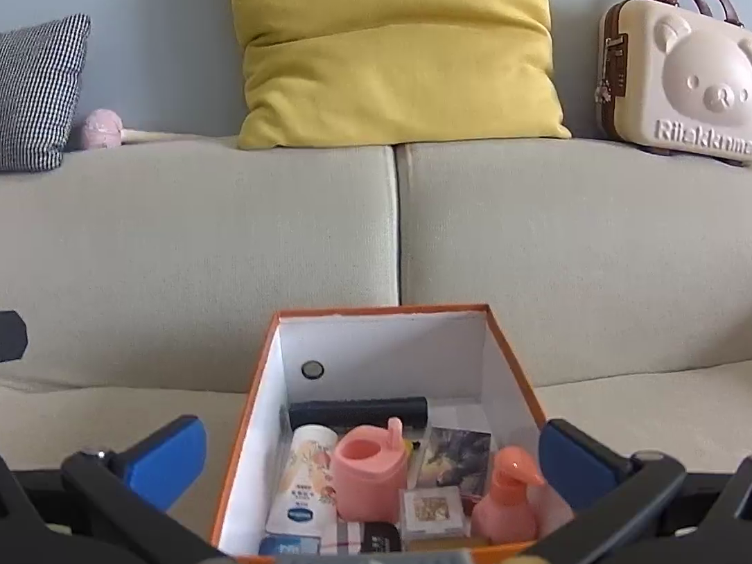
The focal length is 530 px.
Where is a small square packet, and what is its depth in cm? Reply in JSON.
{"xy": [432, 509], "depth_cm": 34.8}
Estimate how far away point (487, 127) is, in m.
0.625
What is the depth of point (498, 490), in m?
0.324
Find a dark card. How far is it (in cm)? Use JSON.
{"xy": [455, 456], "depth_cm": 42.9}
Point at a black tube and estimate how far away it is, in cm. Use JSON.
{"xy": [358, 411], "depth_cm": 48.2}
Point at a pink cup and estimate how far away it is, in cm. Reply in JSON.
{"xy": [369, 473], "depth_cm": 37.1}
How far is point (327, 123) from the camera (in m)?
0.607
